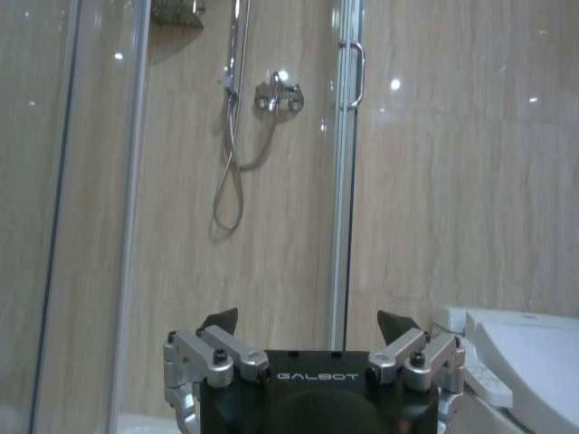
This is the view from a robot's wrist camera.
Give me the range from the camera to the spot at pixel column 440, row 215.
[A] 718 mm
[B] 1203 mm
[B] 1203 mm
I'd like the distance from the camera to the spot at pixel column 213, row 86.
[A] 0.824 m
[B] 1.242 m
[B] 1.242 m
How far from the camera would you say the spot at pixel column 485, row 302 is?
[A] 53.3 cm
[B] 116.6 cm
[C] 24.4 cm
[B] 116.6 cm
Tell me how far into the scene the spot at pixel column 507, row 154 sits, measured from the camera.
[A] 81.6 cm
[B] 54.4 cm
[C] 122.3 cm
[C] 122.3 cm
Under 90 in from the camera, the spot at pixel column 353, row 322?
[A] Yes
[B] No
[A] Yes
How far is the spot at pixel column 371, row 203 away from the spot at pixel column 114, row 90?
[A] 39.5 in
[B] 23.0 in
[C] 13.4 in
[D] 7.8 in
[A] 39.5 in
